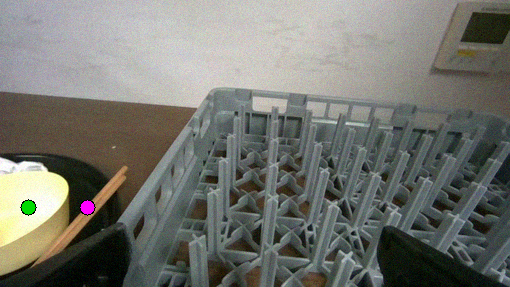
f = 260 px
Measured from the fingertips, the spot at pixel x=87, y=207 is 27.7 cm away.
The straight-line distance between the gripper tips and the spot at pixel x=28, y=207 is 33.8 cm.
